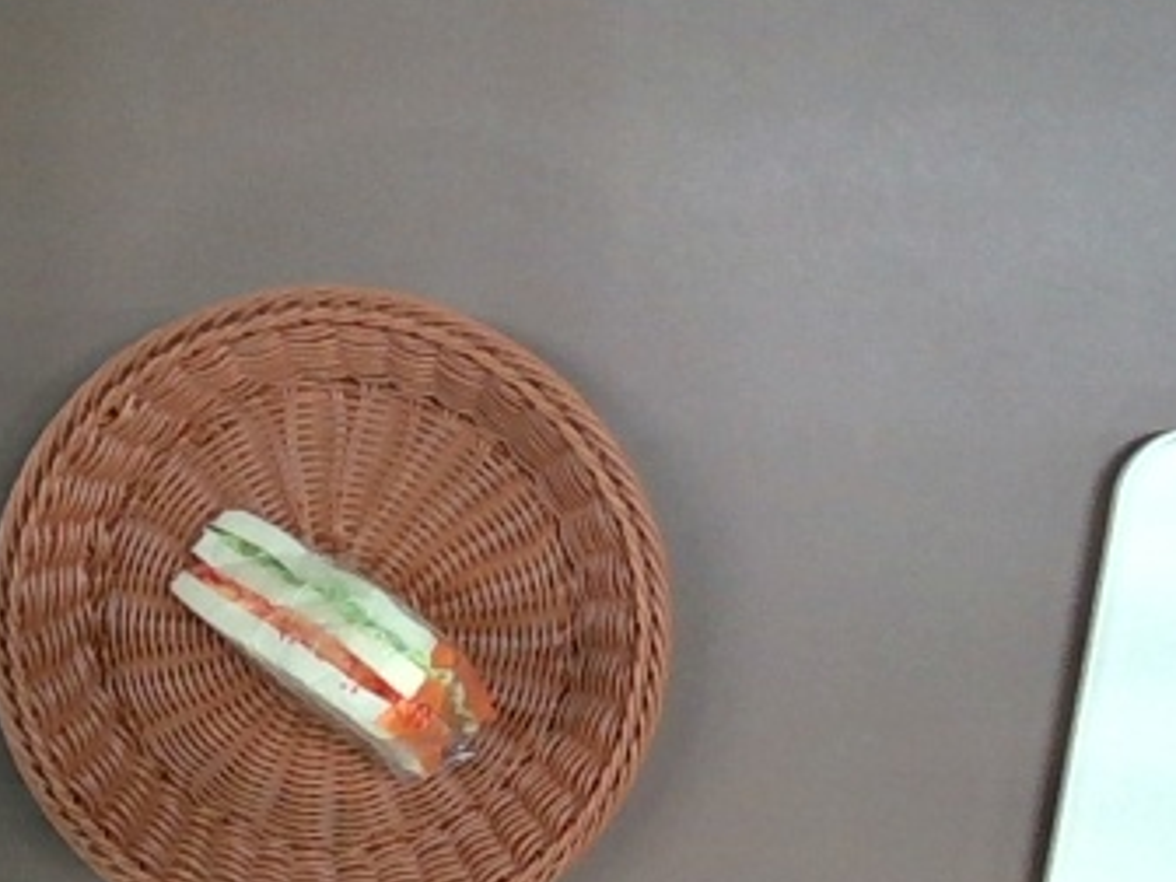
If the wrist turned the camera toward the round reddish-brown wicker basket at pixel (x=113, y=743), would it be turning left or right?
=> Left
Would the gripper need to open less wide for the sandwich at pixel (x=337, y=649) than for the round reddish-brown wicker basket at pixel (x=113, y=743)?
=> Yes
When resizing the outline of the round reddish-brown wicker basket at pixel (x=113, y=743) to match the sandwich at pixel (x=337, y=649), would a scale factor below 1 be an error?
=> No
